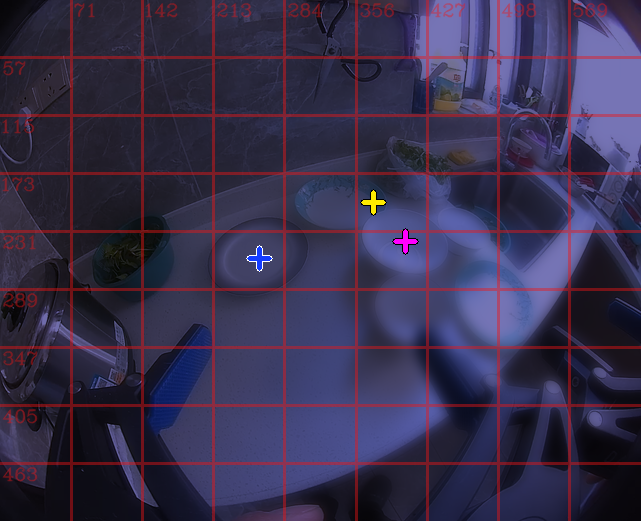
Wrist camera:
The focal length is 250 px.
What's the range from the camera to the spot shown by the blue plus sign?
about 47.1 cm
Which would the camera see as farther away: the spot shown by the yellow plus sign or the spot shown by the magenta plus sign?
the spot shown by the yellow plus sign
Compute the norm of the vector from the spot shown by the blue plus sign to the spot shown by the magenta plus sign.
about 29.0 cm
